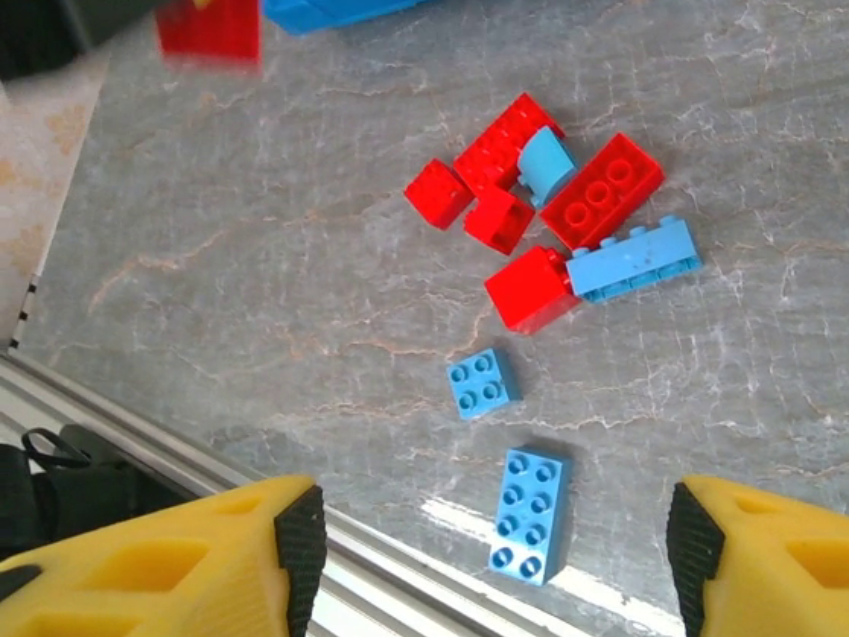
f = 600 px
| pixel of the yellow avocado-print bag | can't see any yellow avocado-print bag |
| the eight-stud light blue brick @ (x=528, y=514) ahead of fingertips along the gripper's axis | 16 centimeters |
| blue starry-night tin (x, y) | not found |
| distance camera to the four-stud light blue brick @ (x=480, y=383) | 34 centimeters |
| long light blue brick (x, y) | (x=635, y=257) |
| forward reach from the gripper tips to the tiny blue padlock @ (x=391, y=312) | not visible |
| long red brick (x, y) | (x=604, y=189) |
